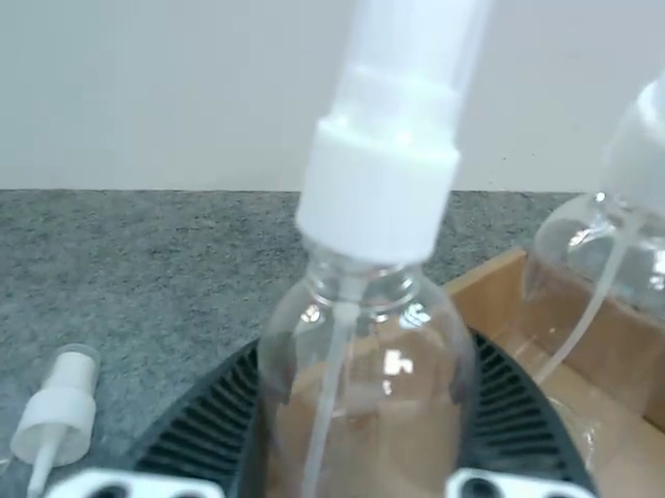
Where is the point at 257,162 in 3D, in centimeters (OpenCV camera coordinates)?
(-5.7, -5.7, 30.6)

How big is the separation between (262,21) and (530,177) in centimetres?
18.8

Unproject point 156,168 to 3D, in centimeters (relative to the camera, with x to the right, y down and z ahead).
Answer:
(-12.5, -5.4, 31.3)

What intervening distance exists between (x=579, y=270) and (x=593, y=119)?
20.2 cm

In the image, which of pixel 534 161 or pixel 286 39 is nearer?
pixel 286 39

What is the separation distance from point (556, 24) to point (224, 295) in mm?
224

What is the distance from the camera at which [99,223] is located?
0.946ft

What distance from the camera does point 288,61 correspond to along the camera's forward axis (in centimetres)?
26.7

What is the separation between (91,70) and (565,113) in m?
0.280

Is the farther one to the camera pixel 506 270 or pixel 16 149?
pixel 16 149

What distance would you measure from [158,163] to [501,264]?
0.232 metres

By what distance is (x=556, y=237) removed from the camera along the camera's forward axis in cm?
12.1

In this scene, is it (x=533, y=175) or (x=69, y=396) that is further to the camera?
(x=533, y=175)

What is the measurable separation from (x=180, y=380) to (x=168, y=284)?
2.53 inches

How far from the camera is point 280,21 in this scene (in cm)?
25.5

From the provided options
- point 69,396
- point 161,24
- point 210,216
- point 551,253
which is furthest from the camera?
point 210,216

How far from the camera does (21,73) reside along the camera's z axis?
278 millimetres

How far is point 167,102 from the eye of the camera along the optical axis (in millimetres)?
285

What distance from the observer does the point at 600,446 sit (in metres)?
0.163

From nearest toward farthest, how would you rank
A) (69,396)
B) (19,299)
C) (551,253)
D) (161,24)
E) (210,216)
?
1. (551,253)
2. (69,396)
3. (19,299)
4. (161,24)
5. (210,216)

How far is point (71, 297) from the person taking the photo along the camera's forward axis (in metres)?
0.234

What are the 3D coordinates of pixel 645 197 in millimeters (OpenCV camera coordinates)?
(61, -11, 95)

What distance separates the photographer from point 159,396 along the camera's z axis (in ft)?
0.608
